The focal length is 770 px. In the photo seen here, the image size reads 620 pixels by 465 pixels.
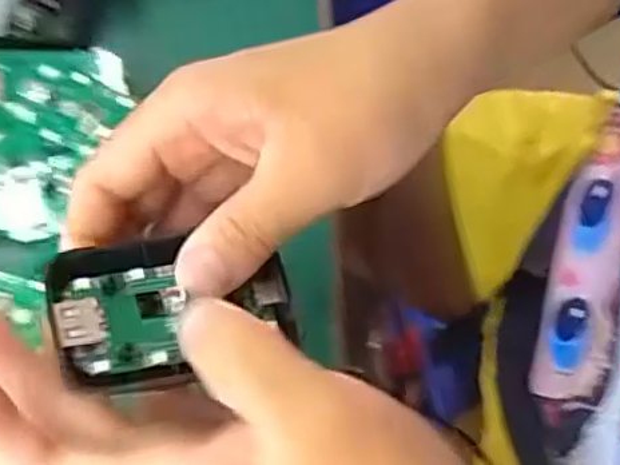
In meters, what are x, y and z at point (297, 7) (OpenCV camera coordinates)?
(-0.007, -0.123, 0.424)

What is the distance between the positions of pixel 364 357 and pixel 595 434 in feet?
0.937

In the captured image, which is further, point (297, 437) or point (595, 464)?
point (595, 464)

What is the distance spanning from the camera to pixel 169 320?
8.85 inches

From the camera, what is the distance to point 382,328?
526mm

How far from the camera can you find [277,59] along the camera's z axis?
22.2 cm

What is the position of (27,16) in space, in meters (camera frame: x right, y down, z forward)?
(-0.133, -0.101, 0.369)

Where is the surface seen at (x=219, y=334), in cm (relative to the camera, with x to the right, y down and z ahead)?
(-2.3, 2.7, 20.3)

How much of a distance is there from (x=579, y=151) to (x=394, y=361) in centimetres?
18.6

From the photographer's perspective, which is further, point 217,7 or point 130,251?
point 217,7

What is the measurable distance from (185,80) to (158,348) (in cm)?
7.6

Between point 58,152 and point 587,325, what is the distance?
22.9 cm

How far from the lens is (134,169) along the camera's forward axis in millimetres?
228

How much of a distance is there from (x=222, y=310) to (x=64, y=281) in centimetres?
4.6

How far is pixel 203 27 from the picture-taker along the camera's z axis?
0.410m

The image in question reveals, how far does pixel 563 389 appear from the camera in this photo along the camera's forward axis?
0.936 feet

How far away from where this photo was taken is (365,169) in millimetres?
216

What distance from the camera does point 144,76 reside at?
40.7 centimetres

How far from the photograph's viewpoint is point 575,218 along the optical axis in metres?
0.312

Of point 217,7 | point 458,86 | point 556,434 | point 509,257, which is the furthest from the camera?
point 509,257

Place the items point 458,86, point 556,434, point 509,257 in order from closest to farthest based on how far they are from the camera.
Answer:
1. point 458,86
2. point 556,434
3. point 509,257

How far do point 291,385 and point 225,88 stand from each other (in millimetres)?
85

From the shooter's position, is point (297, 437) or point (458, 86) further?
point (458, 86)
